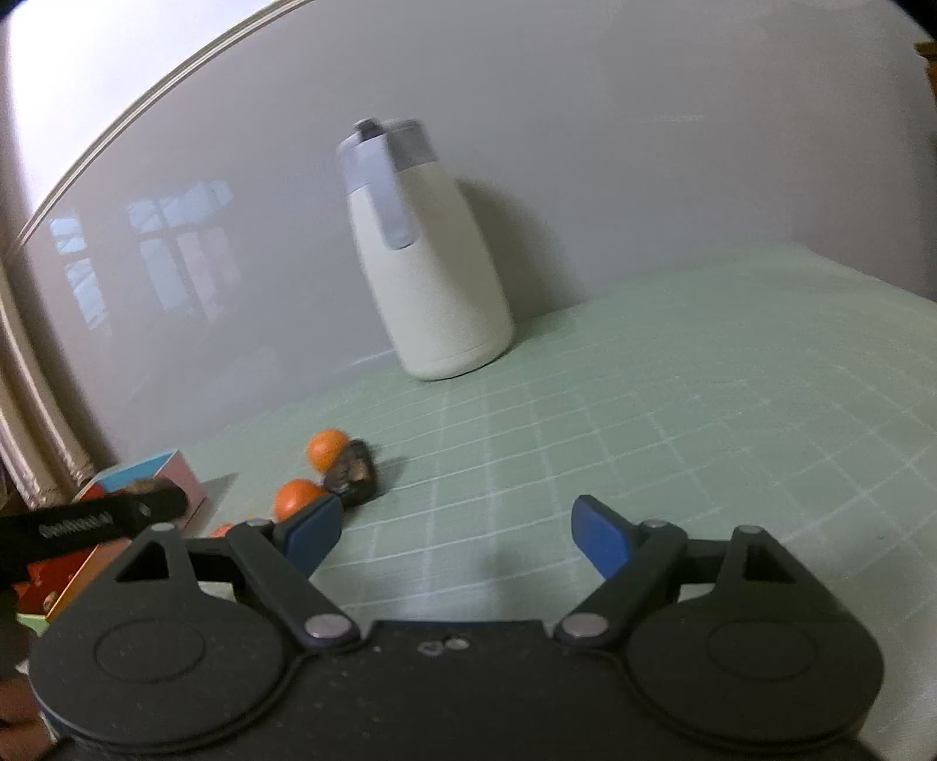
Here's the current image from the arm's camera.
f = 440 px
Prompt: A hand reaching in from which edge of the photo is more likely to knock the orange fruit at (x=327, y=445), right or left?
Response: left

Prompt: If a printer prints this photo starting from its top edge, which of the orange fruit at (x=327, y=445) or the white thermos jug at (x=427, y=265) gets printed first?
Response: the white thermos jug

